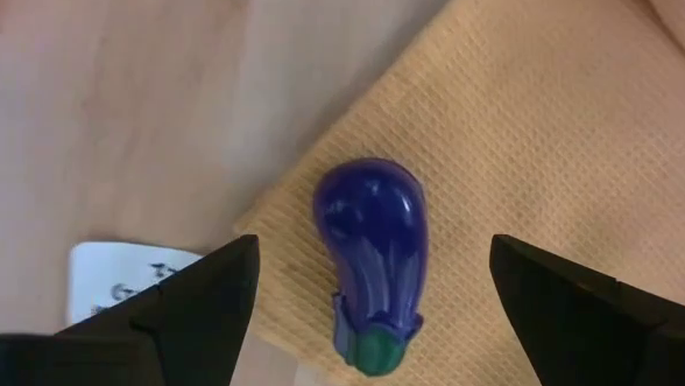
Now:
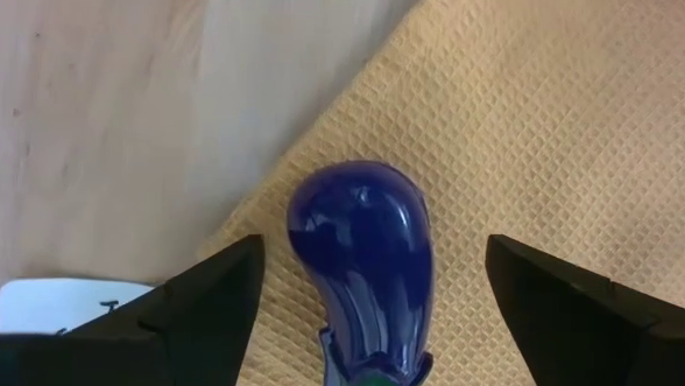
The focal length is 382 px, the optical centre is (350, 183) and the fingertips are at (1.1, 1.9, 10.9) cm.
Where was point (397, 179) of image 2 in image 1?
[403, 174]
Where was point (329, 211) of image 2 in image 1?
[345, 199]
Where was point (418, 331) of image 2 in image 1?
[414, 296]
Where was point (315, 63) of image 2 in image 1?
[339, 65]
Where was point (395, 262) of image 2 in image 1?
[398, 242]
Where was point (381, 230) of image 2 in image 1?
[389, 215]
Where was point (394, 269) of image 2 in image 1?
[397, 247]
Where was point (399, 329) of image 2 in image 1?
[398, 294]
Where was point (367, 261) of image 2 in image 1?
[376, 240]
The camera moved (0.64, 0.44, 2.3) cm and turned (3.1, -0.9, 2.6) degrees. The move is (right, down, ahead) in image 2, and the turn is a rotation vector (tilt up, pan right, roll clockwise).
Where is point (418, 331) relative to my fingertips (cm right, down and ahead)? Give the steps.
Same point in image 1: (414, 296)
Lens distortion: small
Without the rotation = (414, 296) rotated by (-3.1, 0.9, -2.6) degrees = (427, 316)
Parallax in y = 316 - 331 = -15 px
Pixels from centre = 316 - 183 = 133 px
Depth = (focal length * move down - pixels from centre * move ahead) / parallax = (382 * 0.44 - 133 * 2.3) / (-15) = (168.08 - 305.9) / (-15) = -137.82 / (-15) = 9.2 cm
Right of the camera = (x - centre x) * depth / focal length = (418 - 350) * 9.2 / 382 = 1.6 cm
Down from the camera = (y - centre y) * depth / focal length = (331 - 183) * 9.2 / 382 = 3.6 cm
From the fingertips = (right, down, depth) - fingertips = (1.6, 3.6, 9.2) - (1.1, 1.9, 10.9) = (0.5, 1.7, -1.7) cm
If I closed now, would that point be between the fingertips? maybe
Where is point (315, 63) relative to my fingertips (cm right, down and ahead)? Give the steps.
Same point in image 1: (339, 65)
Lens distortion: small
Without the rotation = (339, 65) rotated by (-3.1, 0.9, -2.6) degrees = (340, 88)
Parallax in x = 340 - 315 = 25 px
Pixels from centre = 340 - 350 = -10 px
Depth = (focal length * move right - pixels from centre * move ahead) / parallax = (382 * 0.64 - (-10) * 2.3) / 25 = (244.48 - (-23)) / 25 = 267.48 / 25 = 10.7 cm
Right of the camera = (x - centre x) * depth / focal length = (315 - 350) * 10.7 / 382 = -1.0 cm
Down from the camera = (y - centre y) * depth / focal length = (63 - 183) * 10.7 / 382 = -3.4 cm
From the fingertips = (right, down, depth) - fingertips = (-1.0, -3.4, 10.7) - (1.1, 1.9, 10.9) = (-2.1, -5.3, -0.2) cm
If I closed now, would that point be between the fingertips? no
